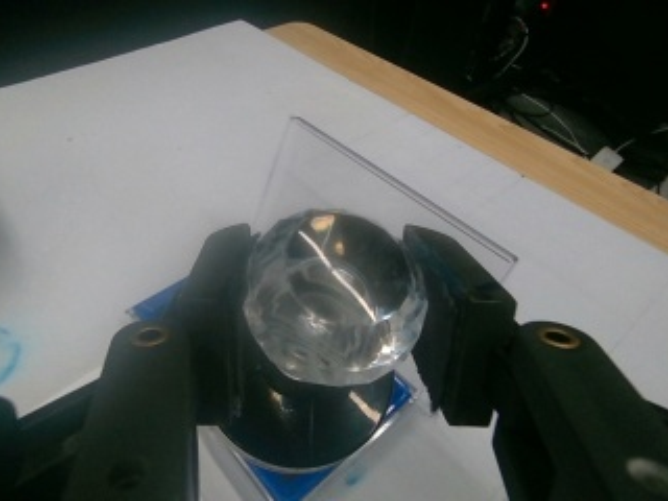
Which one is more in the foreground, point x=627, y=136 or point x=86, y=199? Answer: Point x=86, y=199.
In this picture, how far from the camera is point x=218, y=203? Answer: 327 mm.
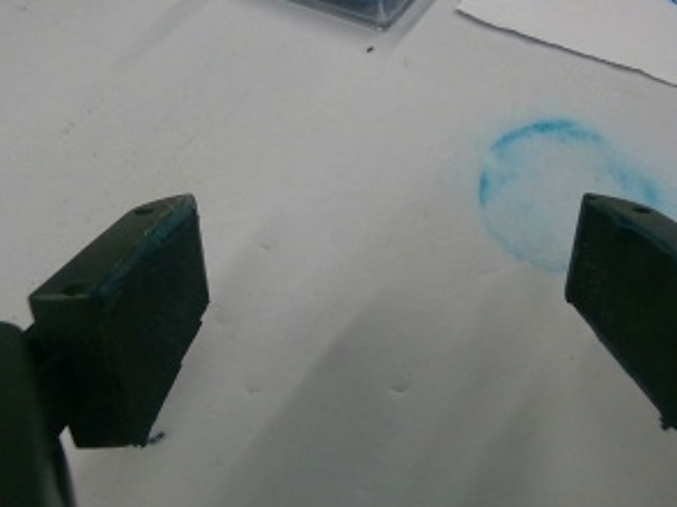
Which one is more in the foreground, point x=386, y=496 or point x=625, y=83? Answer: Point x=386, y=496.
In this picture, how far from the camera is point x=347, y=223? Answer: 140 mm.
